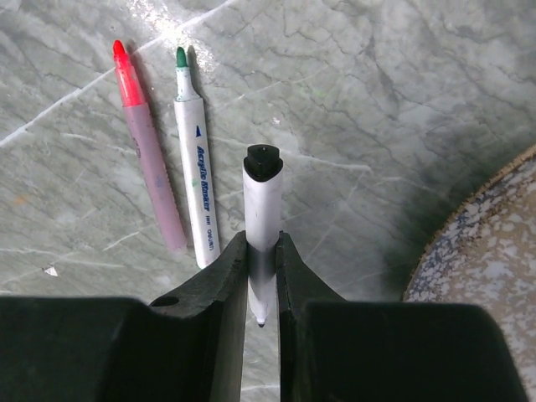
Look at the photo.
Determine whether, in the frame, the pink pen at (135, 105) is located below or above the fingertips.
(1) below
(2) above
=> 2
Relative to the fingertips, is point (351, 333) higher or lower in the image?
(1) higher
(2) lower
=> 2
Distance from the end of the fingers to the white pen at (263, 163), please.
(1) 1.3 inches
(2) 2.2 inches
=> 2
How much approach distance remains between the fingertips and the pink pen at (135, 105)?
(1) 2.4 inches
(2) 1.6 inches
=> 2
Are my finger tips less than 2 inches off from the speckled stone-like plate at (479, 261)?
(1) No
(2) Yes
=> 1
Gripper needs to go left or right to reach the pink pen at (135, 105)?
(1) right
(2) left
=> 2
